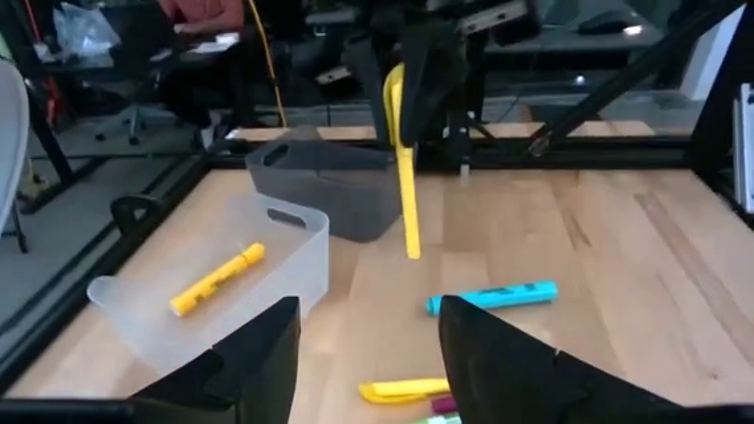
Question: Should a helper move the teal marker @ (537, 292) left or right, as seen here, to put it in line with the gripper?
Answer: left

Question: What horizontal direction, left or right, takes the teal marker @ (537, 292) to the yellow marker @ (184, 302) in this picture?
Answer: left

